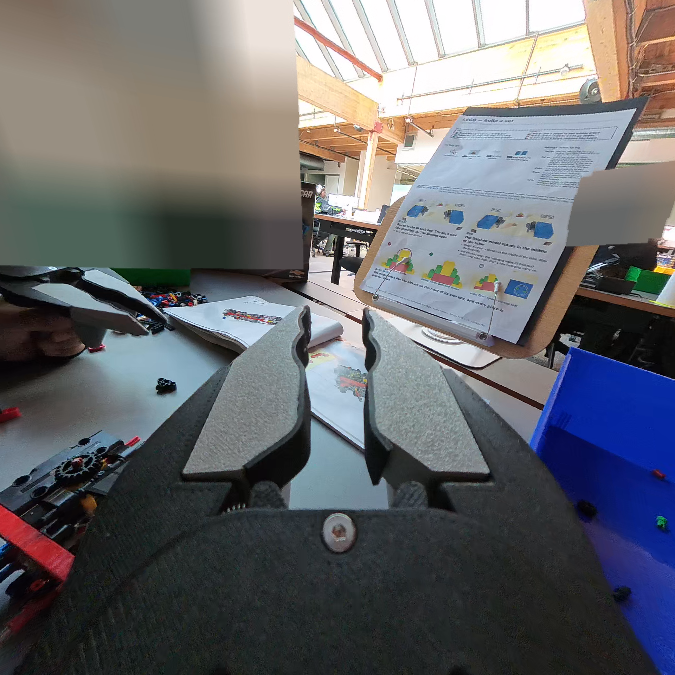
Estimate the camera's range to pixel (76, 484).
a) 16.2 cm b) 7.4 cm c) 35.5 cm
a
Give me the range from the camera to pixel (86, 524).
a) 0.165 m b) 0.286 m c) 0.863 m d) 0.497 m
a
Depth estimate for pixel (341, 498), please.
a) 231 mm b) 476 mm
a
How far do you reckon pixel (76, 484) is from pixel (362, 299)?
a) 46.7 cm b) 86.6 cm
a
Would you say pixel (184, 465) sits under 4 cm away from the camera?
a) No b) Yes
a
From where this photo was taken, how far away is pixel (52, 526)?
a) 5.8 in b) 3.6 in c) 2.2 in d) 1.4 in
a
